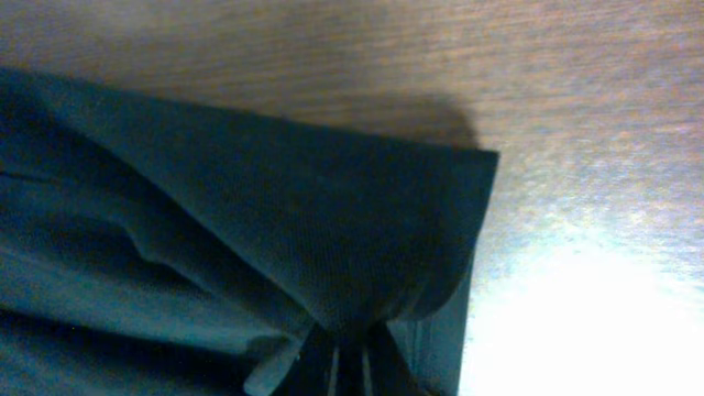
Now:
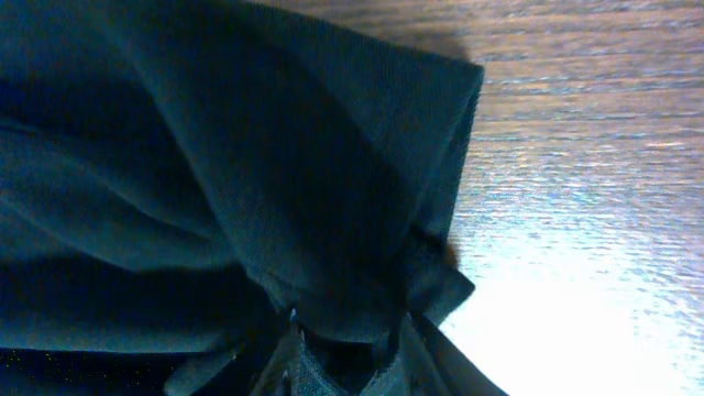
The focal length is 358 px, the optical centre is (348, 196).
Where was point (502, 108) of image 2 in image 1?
[534, 107]
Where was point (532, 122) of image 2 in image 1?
[560, 117]
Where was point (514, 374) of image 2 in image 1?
[557, 330]
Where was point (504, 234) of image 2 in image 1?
[541, 208]
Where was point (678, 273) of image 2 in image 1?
[694, 236]
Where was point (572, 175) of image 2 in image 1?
[595, 157]
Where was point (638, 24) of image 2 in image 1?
[640, 38]
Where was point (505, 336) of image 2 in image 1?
[547, 295]
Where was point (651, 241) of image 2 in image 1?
[668, 209]
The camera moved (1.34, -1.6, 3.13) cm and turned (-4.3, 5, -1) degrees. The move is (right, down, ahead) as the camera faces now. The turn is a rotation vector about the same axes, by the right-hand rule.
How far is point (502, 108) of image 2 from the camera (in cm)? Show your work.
Match in image 1: (534, 107)
Lens distortion: small
Without the rotation = (534, 107) rotated by (4.3, -5, 1) degrees = (501, 85)
Disparity in y = 85 - 108 = -23 px
Pixels from centre = 85 - 196 = -111 px
Depth = (focal length × move down - pixels from centre × move ahead) / disparity = (358 × (-1.6) - (-111) × 3.13) / (-23) = (-572.8 - (-347.43)) / (-23) = -225.37 / (-23) = 9.8 cm
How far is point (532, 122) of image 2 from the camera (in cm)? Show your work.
Match in image 1: (560, 117)
Lens distortion: small
Without the rotation = (560, 117) rotated by (4.3, -5, 1) degrees = (525, 96)
Disparity in y = 96 - 122 = -26 px
Pixels from centre = 96 - 196 = -100 px
Depth = (focal length × move down - pixels from centre × move ahead) / disparity = (358 × (-1.6) - (-100) × 3.13) / (-26) = (-572.8 - (-313)) / (-26) = -259.8 / (-26) = 10.0 cm
